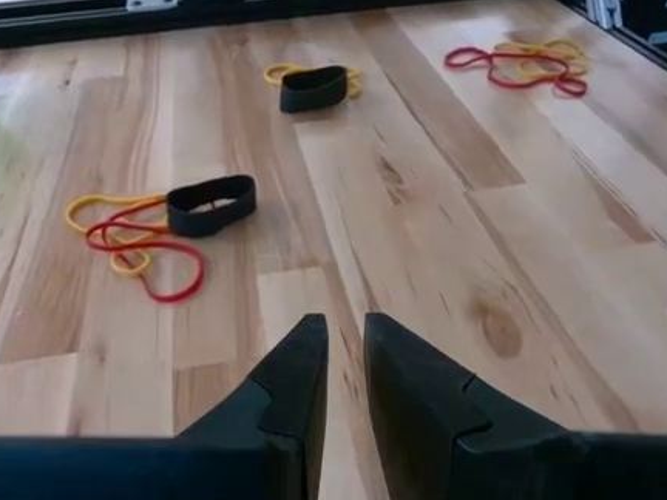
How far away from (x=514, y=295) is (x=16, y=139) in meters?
0.355

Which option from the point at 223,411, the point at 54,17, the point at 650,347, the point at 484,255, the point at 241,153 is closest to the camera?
the point at 223,411

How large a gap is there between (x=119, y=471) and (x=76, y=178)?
33.3 centimetres

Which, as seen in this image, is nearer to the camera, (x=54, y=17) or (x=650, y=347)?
(x=650, y=347)

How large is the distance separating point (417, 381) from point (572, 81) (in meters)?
0.415

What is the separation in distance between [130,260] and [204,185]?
5.8 cm

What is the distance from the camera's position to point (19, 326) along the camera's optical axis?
0.237 metres

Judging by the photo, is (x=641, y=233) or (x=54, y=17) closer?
(x=641, y=233)

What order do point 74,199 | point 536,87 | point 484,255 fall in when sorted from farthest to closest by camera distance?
point 536,87
point 74,199
point 484,255

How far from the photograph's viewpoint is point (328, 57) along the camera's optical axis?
0.447 m

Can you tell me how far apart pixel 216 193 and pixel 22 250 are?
4.54 inches

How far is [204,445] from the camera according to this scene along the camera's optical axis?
35mm

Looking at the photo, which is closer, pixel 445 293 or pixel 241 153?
pixel 445 293

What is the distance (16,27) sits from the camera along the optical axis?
0.459m

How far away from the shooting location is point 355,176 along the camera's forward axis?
0.324 metres

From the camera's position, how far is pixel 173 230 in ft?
0.916

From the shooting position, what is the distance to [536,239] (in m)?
0.284

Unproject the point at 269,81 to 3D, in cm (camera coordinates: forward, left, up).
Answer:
(41.4, 5.4, 14.1)

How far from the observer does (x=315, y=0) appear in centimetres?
50.9

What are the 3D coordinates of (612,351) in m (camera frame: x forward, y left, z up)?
(0.234, -0.126, -0.046)

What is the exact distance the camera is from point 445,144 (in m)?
0.350

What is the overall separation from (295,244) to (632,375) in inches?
6.75

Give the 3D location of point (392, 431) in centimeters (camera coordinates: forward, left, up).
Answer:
(8.3, -1.0, -3.0)
